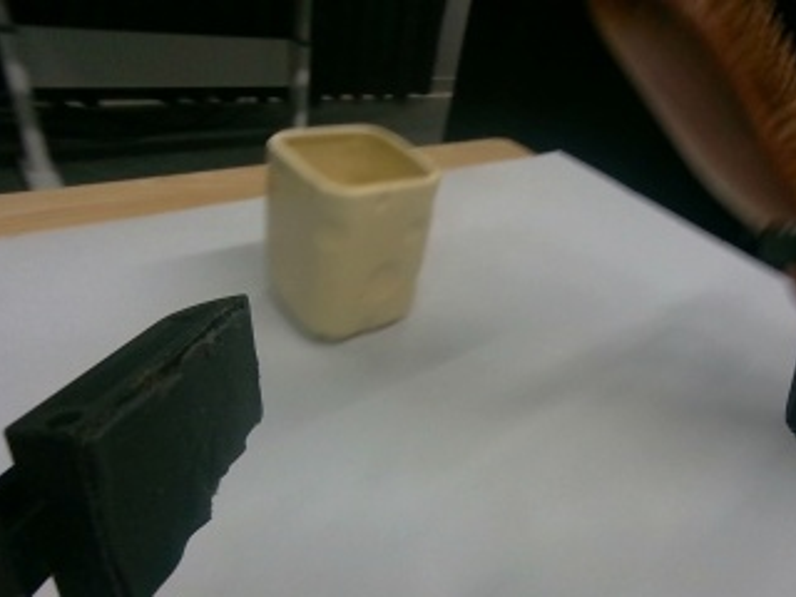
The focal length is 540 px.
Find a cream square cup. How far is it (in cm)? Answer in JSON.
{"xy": [324, 262], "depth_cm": 30.7}
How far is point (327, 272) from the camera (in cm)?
31.1
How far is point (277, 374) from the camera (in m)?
0.319
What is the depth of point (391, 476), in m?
0.283
